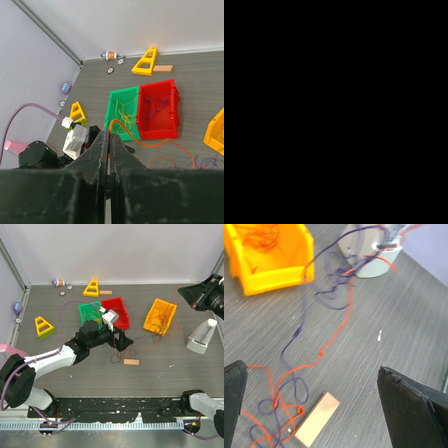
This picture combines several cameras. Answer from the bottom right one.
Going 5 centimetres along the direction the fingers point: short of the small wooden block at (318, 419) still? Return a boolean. false
